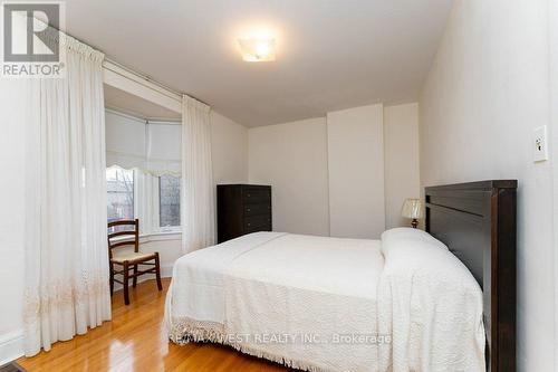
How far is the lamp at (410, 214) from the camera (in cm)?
313.6
